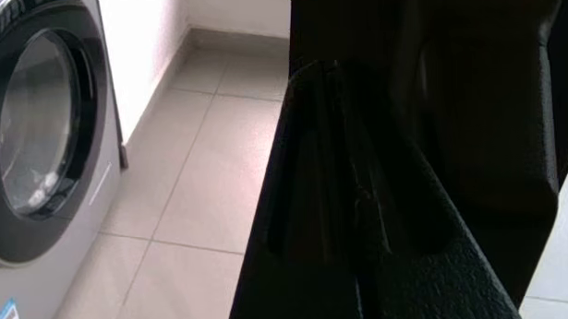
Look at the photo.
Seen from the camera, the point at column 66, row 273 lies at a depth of 1.29 m.
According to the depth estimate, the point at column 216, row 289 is 1.36 m from the camera.
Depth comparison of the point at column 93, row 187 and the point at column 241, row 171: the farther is the point at column 241, row 171.
